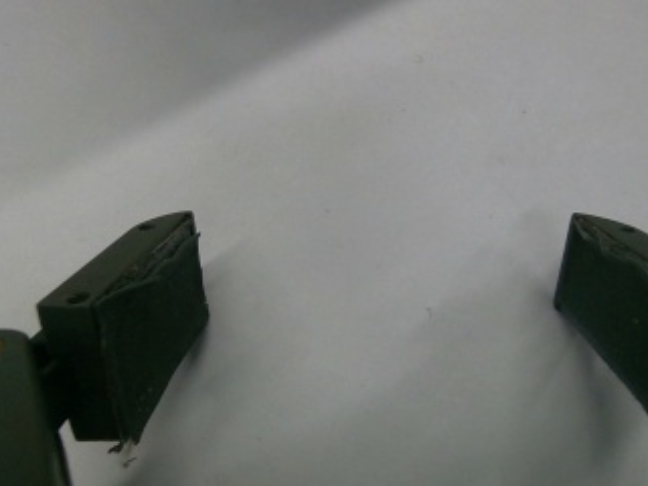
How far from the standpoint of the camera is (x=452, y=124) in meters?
0.122

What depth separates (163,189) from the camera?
0.117m

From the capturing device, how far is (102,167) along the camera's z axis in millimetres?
120

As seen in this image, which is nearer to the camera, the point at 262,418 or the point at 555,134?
the point at 262,418

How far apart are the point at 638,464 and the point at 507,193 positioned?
0.217 ft

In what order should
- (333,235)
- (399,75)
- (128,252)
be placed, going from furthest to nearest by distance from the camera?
(399,75) → (333,235) → (128,252)

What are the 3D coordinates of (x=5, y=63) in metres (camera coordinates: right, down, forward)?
(-0.096, -0.054, 0.138)

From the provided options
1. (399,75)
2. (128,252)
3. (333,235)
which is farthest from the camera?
(399,75)

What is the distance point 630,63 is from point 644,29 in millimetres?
18

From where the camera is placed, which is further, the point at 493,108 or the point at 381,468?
the point at 493,108

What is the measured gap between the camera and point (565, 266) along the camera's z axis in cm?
8.7

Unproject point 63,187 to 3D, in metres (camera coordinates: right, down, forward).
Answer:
(-0.067, -0.014, 0.118)

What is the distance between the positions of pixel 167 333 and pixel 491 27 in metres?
0.133

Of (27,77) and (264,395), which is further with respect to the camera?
(27,77)

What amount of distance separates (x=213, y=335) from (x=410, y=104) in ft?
0.271

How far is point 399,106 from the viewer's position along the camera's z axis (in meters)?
0.126

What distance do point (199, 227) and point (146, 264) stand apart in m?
0.038

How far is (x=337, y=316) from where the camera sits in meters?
0.100

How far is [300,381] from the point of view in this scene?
0.094 m

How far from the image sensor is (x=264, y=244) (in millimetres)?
109

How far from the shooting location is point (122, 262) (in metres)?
0.071

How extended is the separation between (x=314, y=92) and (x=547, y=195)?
0.071 meters

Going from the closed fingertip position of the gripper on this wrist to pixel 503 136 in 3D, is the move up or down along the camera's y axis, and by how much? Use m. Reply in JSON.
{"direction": "up", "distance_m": 0.032}

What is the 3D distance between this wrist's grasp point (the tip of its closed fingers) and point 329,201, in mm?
20

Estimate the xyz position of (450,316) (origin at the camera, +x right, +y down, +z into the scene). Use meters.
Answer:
(0.029, 0.017, 0.099)

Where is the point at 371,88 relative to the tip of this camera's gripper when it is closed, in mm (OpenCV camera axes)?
(-3, -48, 18)

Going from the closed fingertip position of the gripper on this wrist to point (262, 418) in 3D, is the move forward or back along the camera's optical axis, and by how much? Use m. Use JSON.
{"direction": "back", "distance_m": 0.019}
